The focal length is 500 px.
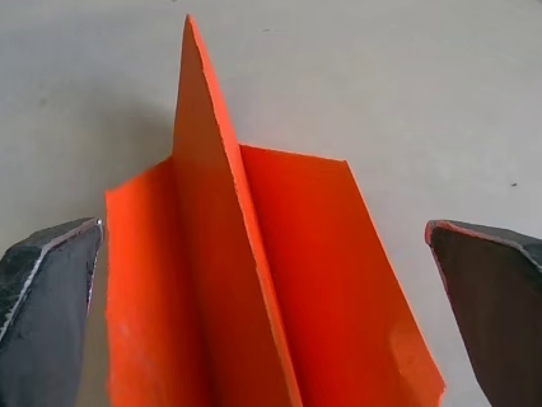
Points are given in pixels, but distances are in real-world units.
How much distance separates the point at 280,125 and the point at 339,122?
2.3 centimetres

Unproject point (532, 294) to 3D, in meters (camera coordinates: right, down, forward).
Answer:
(0.037, 0.013, 0.074)

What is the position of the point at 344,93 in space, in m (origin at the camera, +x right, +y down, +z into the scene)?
(0.030, -0.046, 0.209)

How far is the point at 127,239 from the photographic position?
136 mm

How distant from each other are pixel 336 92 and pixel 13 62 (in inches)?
5.56

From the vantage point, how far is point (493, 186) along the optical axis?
0.185 meters

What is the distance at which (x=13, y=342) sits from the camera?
6.3 cm

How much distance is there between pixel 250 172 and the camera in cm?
14.5

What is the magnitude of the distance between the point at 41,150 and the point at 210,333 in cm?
10.3

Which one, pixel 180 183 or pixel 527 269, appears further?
pixel 180 183

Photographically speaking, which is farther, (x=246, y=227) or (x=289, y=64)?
(x=289, y=64)

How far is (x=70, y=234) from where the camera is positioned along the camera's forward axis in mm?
89

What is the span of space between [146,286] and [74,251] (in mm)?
47

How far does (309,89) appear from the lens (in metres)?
0.209

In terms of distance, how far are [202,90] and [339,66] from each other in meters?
0.098

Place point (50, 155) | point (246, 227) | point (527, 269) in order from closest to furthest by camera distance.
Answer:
point (527, 269) < point (246, 227) < point (50, 155)

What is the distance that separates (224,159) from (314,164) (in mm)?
28

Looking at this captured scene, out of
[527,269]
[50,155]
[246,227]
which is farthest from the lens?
[50,155]

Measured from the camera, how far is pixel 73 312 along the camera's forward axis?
84 millimetres

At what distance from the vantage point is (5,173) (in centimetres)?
17.5

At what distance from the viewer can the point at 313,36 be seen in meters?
0.233

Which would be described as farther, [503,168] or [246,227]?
[503,168]

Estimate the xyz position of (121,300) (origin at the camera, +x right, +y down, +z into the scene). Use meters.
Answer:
(-0.038, 0.024, 0.124)
